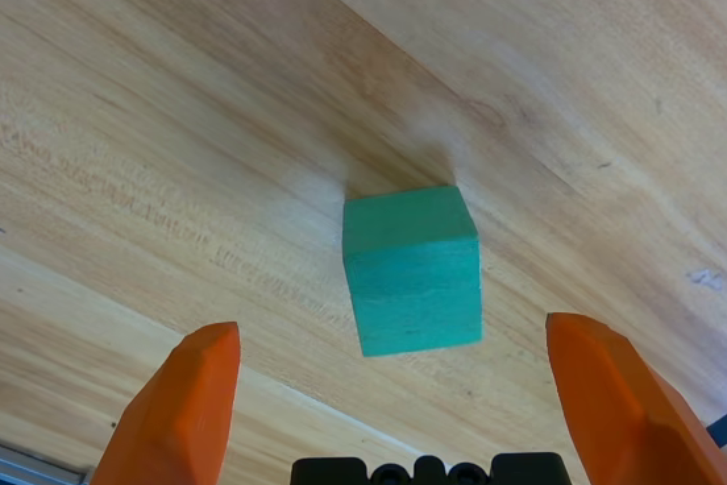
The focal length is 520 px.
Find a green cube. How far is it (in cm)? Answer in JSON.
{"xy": [412, 270], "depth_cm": 15.5}
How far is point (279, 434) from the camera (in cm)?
25.3
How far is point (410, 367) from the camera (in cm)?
23.0
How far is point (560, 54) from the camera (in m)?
0.158
